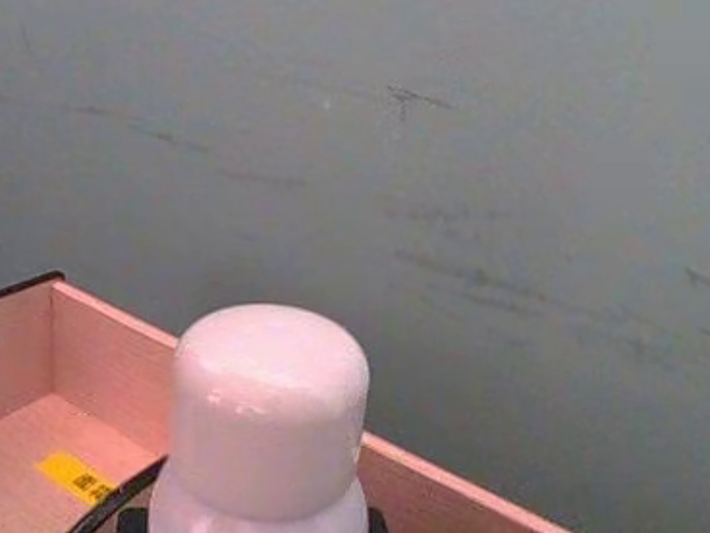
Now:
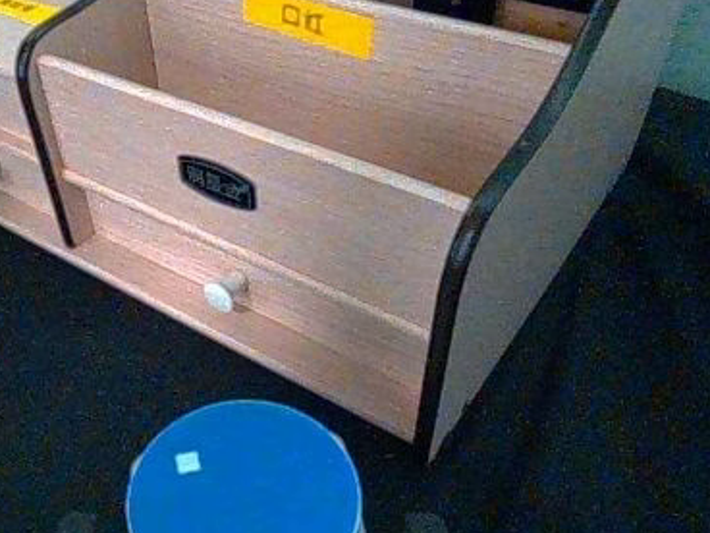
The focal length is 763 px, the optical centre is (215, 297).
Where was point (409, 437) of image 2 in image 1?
out of view
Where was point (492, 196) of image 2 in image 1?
out of view
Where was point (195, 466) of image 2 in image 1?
out of view
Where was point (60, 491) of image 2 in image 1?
out of view
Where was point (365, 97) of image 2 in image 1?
out of view
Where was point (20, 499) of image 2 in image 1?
out of view
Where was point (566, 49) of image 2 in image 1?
out of view
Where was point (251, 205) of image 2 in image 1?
out of view
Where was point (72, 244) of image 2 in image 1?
out of view
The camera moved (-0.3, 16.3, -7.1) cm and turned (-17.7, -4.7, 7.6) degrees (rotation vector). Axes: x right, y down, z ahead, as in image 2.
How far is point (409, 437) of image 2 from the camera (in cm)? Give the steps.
Same point in image 1: out of view, so can't triangulate
Depth by eye ≈ 23.9 cm
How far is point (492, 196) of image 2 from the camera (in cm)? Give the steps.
Same point in image 1: out of view, so can't triangulate
Depth by eye ≈ 17.8 cm
